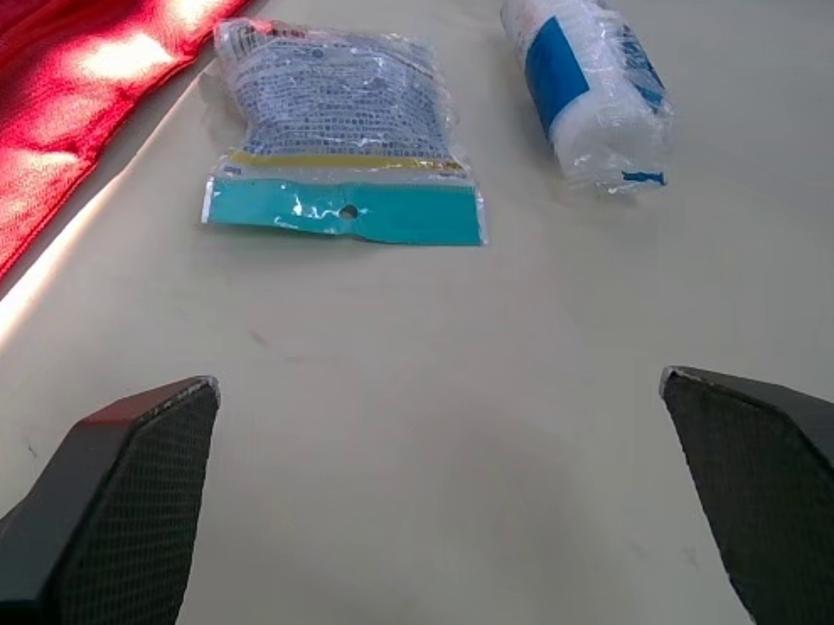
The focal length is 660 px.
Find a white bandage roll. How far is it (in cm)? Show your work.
Pixel: (593, 85)
Edge pixels: (534, 99), (644, 55)
Size in pixels = √((644 - 534)² + (99 - 55)²) = 118 px
Real size ≈ 3.3 cm
Depth = focal length × real size / size in pixels = 660 × 3.3 / 118 = 18.5 cm
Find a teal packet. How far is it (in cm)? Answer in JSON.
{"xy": [347, 152], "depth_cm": 17.7}
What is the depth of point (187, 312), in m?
0.15
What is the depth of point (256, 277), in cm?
15.5
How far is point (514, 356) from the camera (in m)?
0.15
